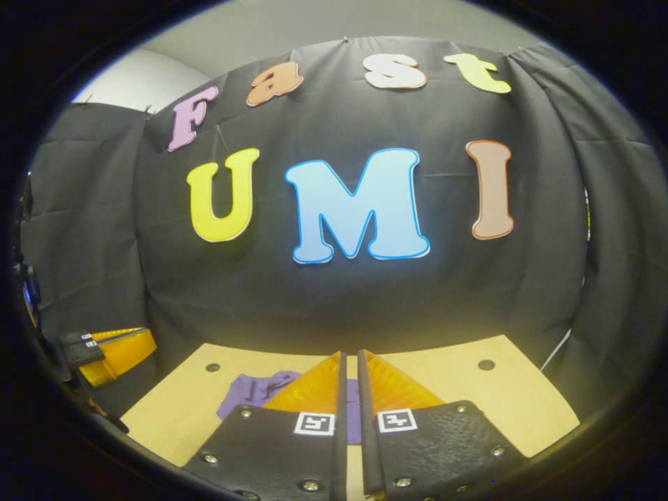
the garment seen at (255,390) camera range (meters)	0.462
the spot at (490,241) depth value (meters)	0.512
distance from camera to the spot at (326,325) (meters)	0.628
